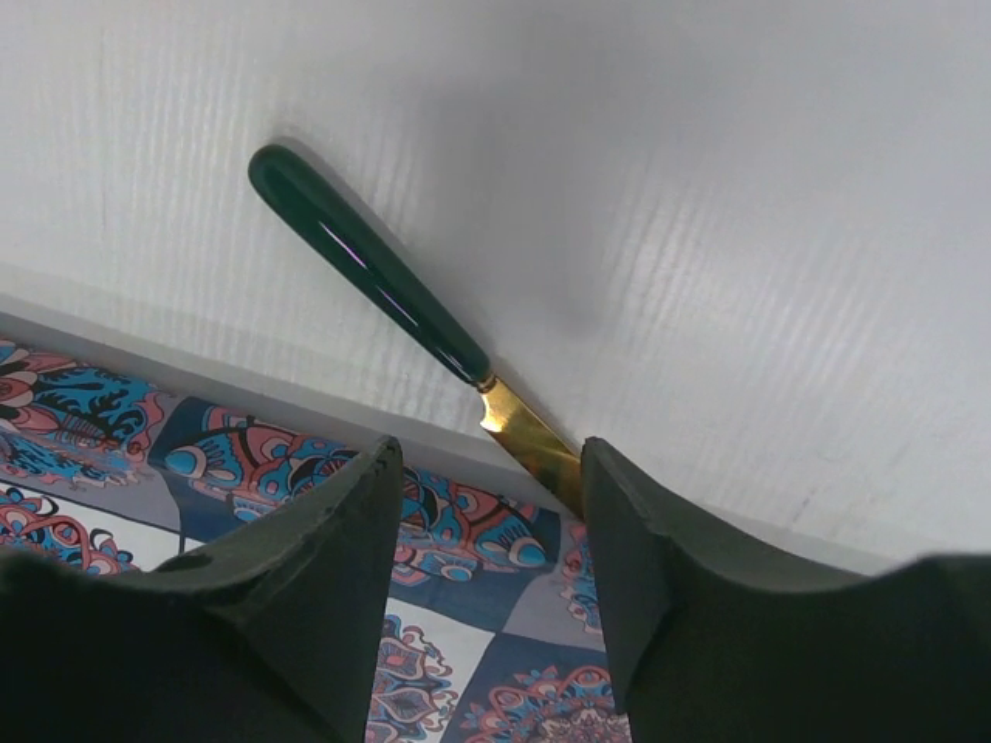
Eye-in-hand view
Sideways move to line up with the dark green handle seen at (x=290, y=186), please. left: 5.0 cm
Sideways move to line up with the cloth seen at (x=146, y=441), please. left: 9.7 cm
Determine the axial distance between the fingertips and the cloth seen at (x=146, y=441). 1.1 cm
